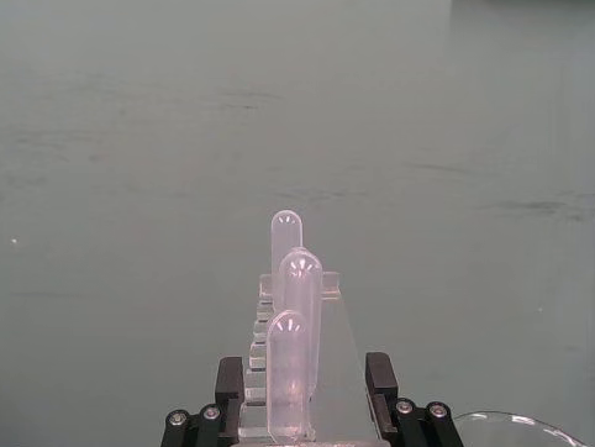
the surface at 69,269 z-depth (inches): 29.6
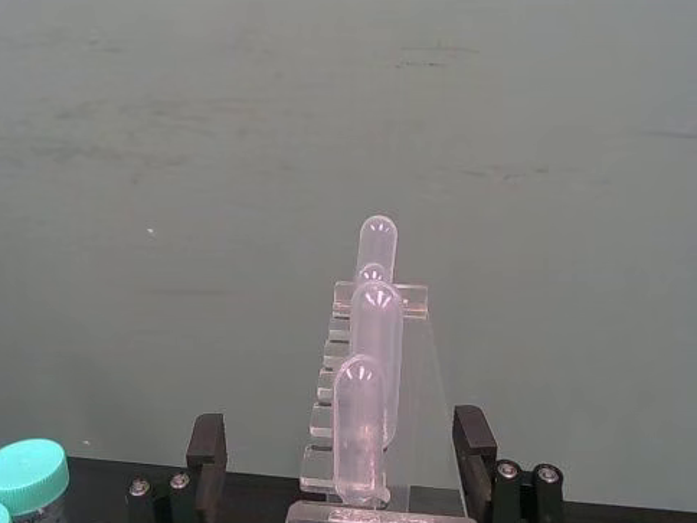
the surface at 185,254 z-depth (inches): 29.9
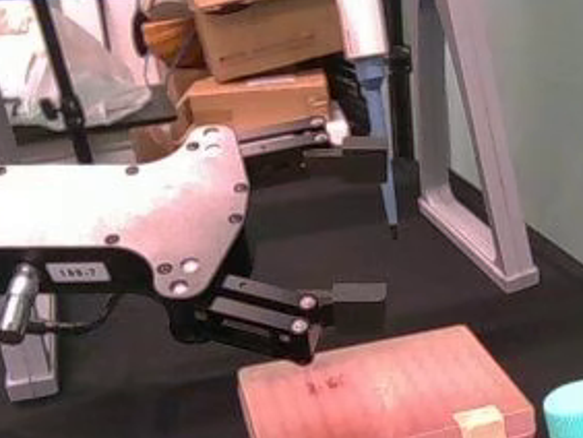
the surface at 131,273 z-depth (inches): 11.8
